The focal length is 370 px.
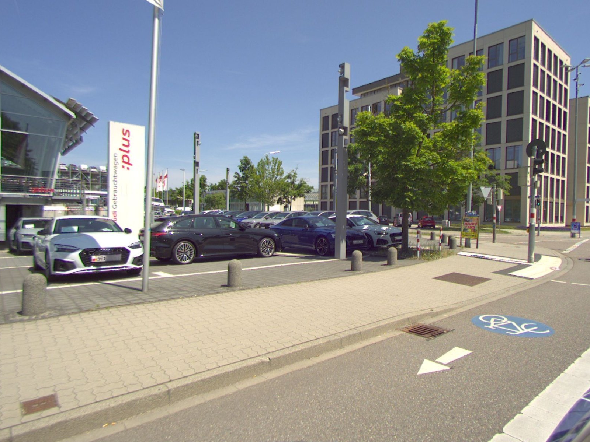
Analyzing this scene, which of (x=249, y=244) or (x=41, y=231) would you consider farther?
(x=249, y=244)

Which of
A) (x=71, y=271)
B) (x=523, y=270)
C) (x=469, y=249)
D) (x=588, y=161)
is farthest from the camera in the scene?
(x=588, y=161)

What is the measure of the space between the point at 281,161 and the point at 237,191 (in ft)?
57.6

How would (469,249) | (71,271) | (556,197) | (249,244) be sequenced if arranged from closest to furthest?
(71,271)
(249,244)
(469,249)
(556,197)

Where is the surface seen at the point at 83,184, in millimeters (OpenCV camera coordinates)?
(-12018, -2012, 20927)

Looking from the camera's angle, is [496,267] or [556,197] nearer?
[496,267]

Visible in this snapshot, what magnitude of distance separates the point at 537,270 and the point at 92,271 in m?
10.6

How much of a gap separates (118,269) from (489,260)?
9953 millimetres

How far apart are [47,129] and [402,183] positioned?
74.2 feet

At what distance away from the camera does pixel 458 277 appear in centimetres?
830

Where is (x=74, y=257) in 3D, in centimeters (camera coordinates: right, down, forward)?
(-433, 70, 724)

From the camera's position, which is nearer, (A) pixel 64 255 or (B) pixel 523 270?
(A) pixel 64 255

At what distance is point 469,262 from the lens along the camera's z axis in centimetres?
1031

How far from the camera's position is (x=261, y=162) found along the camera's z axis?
3642cm

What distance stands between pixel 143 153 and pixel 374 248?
364 inches

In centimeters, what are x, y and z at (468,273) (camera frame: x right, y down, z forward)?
(416, 120, 874)

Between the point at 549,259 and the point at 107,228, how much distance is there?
13.3 meters

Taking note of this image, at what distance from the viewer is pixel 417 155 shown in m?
11.8

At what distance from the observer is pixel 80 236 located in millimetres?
7744

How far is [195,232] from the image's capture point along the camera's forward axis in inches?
426

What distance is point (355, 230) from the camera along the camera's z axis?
12.8 m

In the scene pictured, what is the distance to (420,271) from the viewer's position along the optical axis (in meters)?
8.64

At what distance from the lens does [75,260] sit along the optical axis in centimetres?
724
